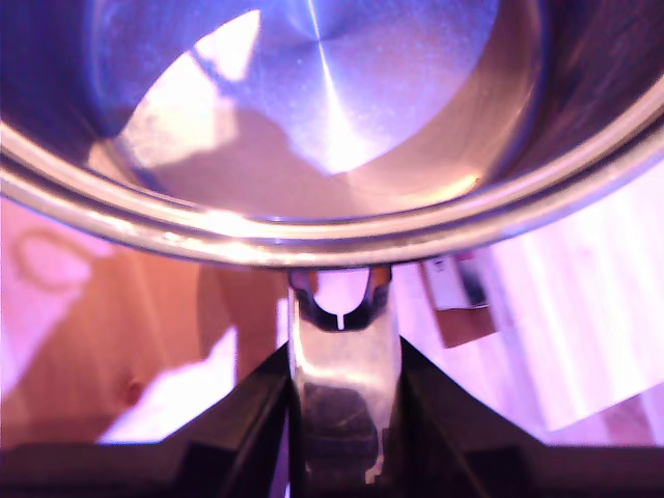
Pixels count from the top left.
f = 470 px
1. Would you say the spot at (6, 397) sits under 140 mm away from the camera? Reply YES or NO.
NO
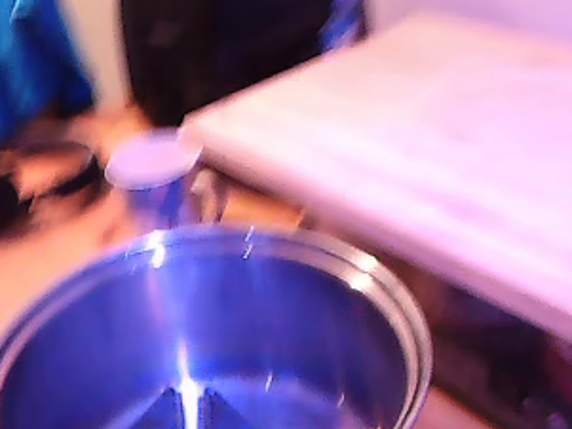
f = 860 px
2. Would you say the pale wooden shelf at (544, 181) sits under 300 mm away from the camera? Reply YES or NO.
NO
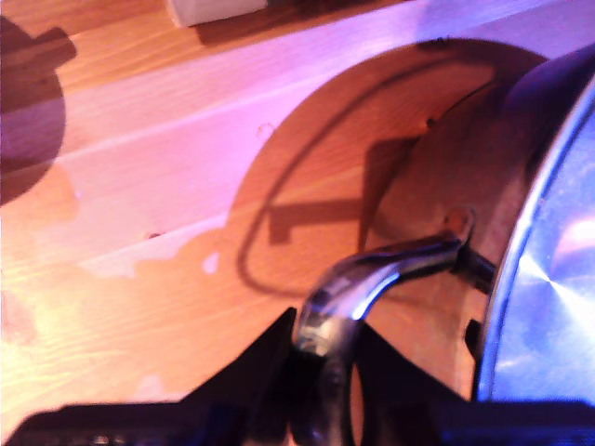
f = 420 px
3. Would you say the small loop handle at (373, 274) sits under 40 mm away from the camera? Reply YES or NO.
NO
